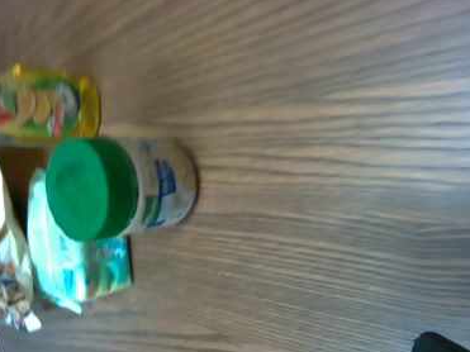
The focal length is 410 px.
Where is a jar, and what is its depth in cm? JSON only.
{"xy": [120, 182], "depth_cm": 24.4}
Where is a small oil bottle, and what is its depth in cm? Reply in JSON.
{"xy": [22, 106], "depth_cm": 30.6}
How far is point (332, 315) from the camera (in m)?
0.250
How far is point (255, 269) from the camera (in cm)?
28.1
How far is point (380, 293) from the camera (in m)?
0.231
